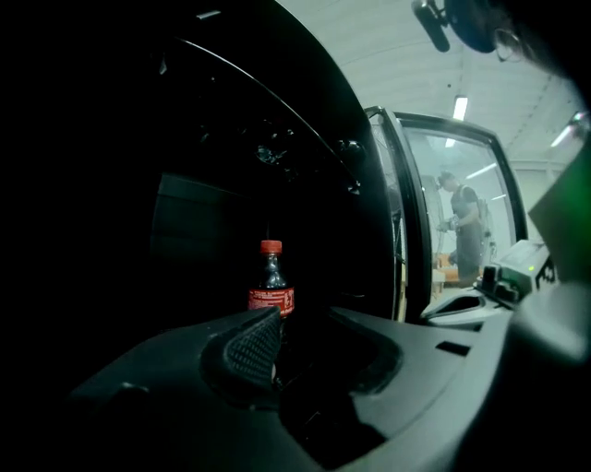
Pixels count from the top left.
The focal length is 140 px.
### How far is the spot at pixel <356, 183> from where the picture was taken?
Approx. 245 millimetres

### distance the spot at pixel <177, 244> and the spot at pixel <184, 220>
Approx. 52 millimetres

### What's the range from the camera to the spot at pixel <168, 220>?
Approx. 222 millimetres

### Depth of the spot at pixel <177, 244> from the viewer?
Approx. 238 millimetres

### Find the distance between the spot at pixel <394, 158> and the spot at pixel <270, 246>.
Approx. 280 millimetres

### whether the spot at pixel <270, 246> is farther from the viewer than the spot at pixel <394, 158>
No

